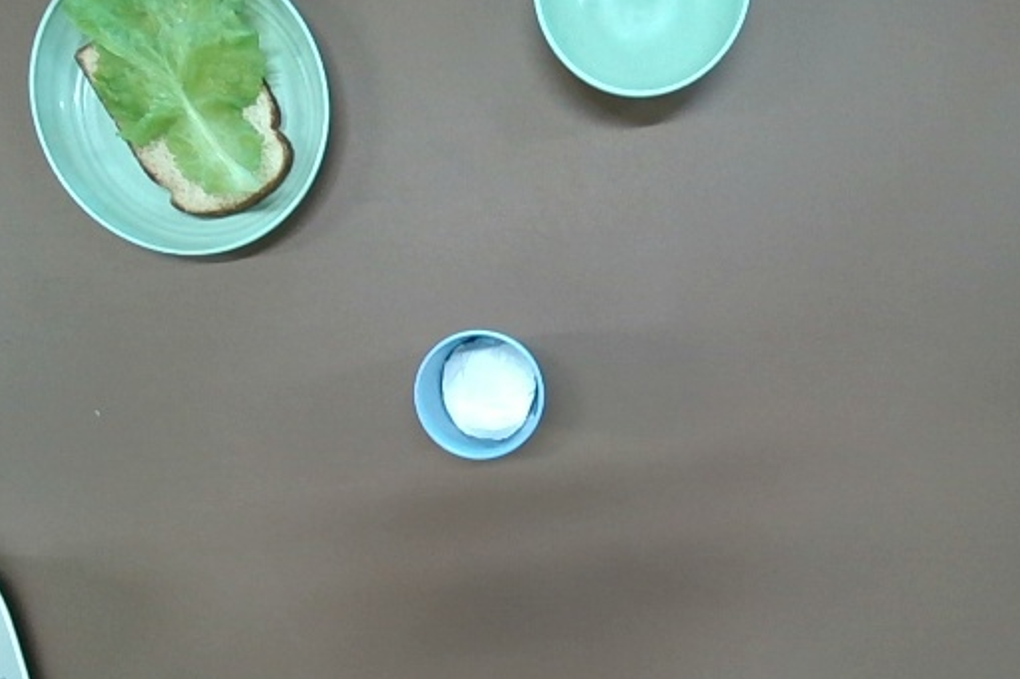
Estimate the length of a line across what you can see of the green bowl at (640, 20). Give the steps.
Real size: about 12.8 cm
Edges: (540, 23), (742, 23)
Size in the image = 742 - 540 = 202 px
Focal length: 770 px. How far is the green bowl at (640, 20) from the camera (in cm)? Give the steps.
Depth = focal length * real size / size in the image = 770 * 12.8 / 202 = 48.8 cm
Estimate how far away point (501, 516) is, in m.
0.59
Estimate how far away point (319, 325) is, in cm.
56.2
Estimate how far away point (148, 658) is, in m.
0.61
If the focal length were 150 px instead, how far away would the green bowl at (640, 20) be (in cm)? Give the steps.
Depth = focal length * real size / size in the image = 150 * 12.8 / 202 = 9.5 cm
